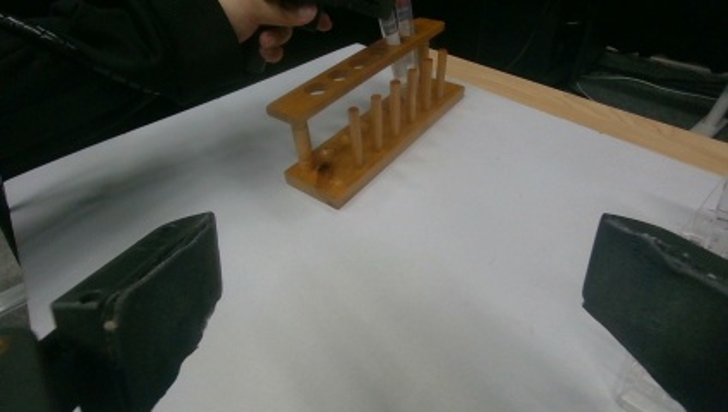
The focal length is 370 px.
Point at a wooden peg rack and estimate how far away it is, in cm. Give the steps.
Location: (335, 169)
Edges: (341, 63), (397, 155)
Size in pixels = sqrt((397 - 341)**2 + (155 - 63)**2) = 108 px
True size ~ 10.2 cm
Distance = focal length * true size / size in pixels = 370 * 10.2 / 108 = 34.9 cm
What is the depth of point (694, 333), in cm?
6.4
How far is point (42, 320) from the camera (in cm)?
26.7
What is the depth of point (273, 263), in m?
0.29
